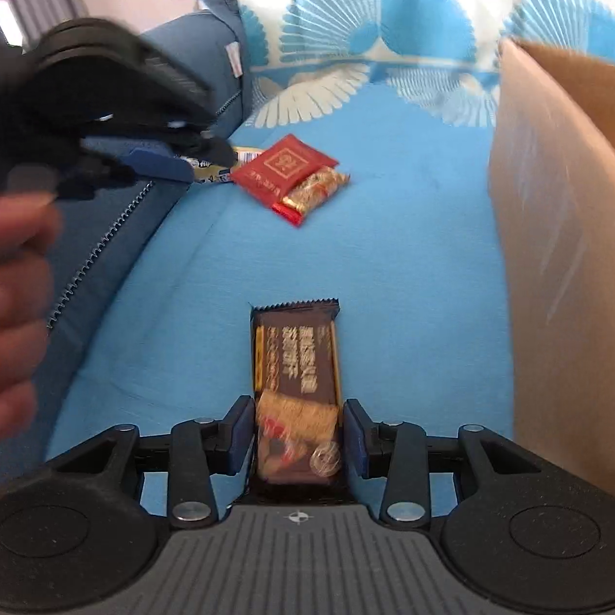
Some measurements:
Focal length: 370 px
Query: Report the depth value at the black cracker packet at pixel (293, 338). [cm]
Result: 14.9 centimetres
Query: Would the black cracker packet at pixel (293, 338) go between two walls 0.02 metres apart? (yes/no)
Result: no
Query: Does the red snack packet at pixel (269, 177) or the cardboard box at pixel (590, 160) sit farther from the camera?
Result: the red snack packet
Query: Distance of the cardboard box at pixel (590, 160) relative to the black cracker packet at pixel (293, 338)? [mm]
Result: 133 millimetres
